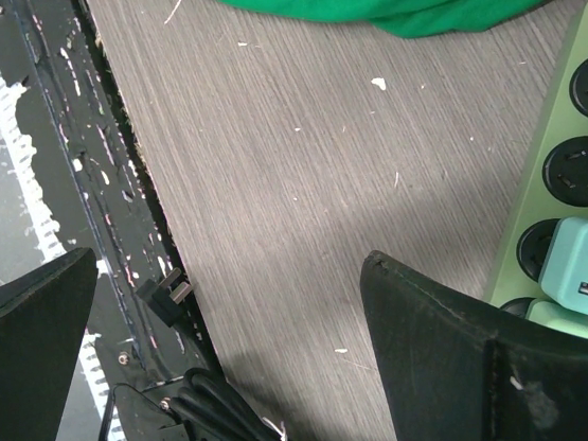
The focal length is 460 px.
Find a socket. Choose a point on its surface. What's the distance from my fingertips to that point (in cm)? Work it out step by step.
Where the fingertips would meet: at (224, 260), depth ≈ 14.9 cm
Socket: at (587, 162), depth ≈ 23.4 cm
Ahead = object depth − fingertip depth = 23.4 − 14.9 = 8.5 cm
Right of the fingertips ≈ 18.5 cm
Down from the fingertips ≈ -4.0 cm
Straight-line distance = √(ahead² + right² + down²) = √(8.5² + 18.5² + (-4.0)²) = 20.7 cm
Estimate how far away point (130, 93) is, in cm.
38.6
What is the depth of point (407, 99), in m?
0.297
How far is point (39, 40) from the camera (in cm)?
42.5
